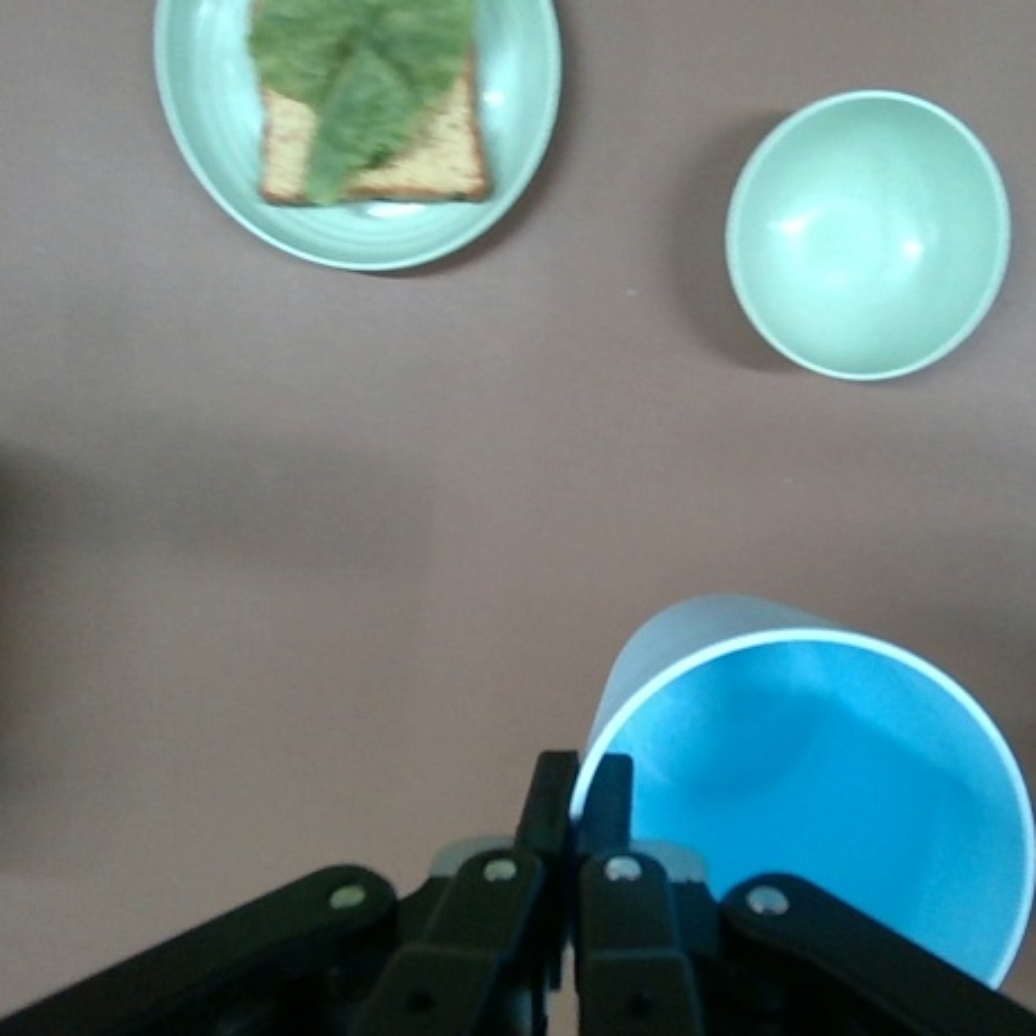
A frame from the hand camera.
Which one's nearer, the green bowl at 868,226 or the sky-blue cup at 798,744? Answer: It looks like the sky-blue cup is nearer.
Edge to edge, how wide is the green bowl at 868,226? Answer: I'd estimate 135 millimetres.
